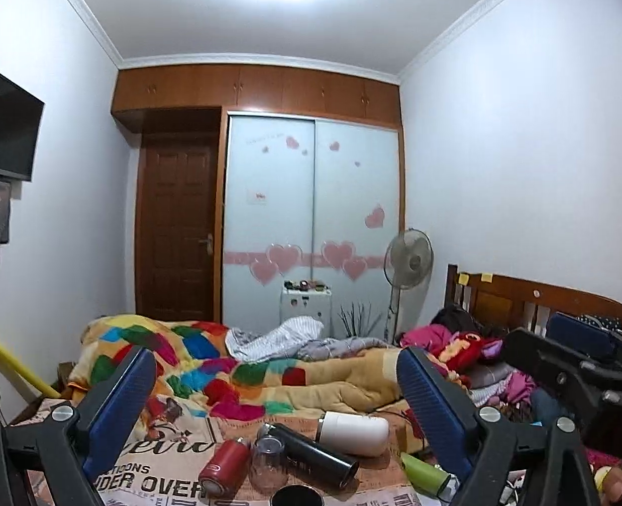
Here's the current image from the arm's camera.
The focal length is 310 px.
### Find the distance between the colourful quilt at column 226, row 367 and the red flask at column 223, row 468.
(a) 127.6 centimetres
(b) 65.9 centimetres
b

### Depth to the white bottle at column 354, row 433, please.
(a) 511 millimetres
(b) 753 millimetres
a

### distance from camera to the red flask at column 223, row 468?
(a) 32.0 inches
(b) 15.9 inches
b

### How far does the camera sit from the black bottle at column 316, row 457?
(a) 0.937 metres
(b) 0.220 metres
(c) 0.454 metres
c

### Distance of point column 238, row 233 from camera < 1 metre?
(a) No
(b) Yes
a

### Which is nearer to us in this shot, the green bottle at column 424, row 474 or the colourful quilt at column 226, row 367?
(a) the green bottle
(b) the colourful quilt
a

